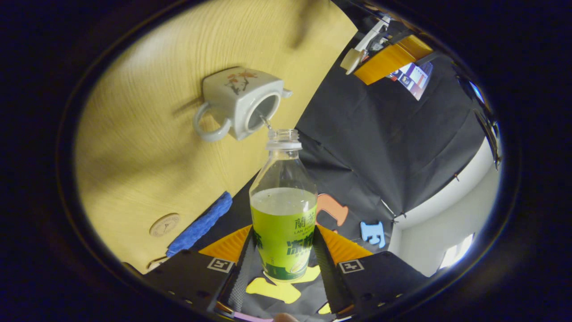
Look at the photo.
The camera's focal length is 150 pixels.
Ranking the point at column 249, row 70 and the point at column 335, row 194 by distance from the camera, which comes out farther? Return JSON.
=> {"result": "point at column 335, row 194"}
Looking at this photo, what's the depth of the point at column 263, row 260? Report lengths in mm. Return JSON.
=> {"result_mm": 119}
Give the depth of the point at column 372, row 200 relative to the camera. Report lengths in mm. Return JSON.
=> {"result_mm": 1070}
Next, the distance between the point at column 356, row 257 and the point at column 249, row 70. Report lengths in mm. Return JSON.
=> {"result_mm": 196}
Give me the depth of the point at column 356, row 188. Report lengths in mm. Return JSON.
=> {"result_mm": 1015}
how far is it the point at column 263, row 260 to the point at column 335, row 194
Report lengths in mm. Return JSON.
=> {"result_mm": 844}
At what distance from the camera does the point at column 227, row 81 appear? Report lengths in mm. Return JSON.
=> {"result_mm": 91}
